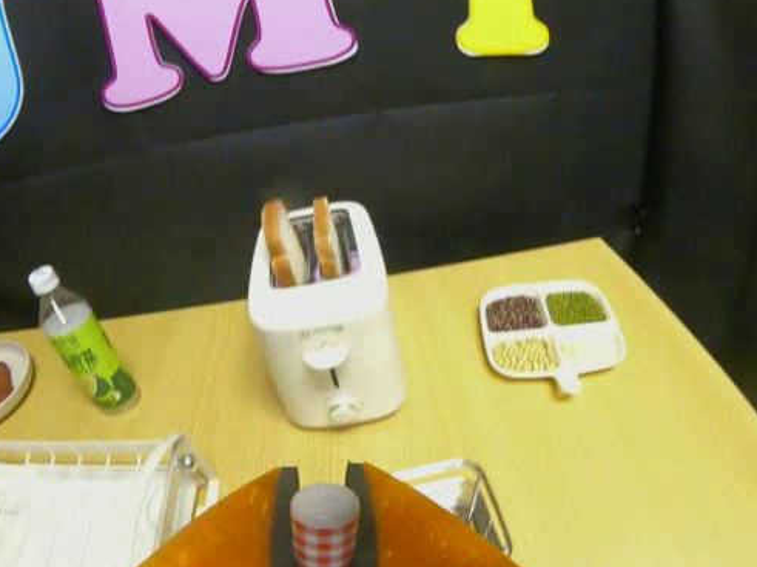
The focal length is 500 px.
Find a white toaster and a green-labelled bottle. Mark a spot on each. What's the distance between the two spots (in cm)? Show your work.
White toaster: at (324, 328), depth ≈ 40.0 cm
Green-labelled bottle: at (71, 324), depth ≈ 47.0 cm
Offset across the image ≈ 26.0 cm
Depth offset = 47.0 − 40.0 = 7.0 cm
Distance = √(offset across the image² + depth offset²) = √(26.0² + 7.0²) = 26.9 cm
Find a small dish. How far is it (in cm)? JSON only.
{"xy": [2, 347], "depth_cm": 66.1}
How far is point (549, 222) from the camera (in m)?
0.824
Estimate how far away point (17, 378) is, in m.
0.596
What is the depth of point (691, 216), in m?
0.748
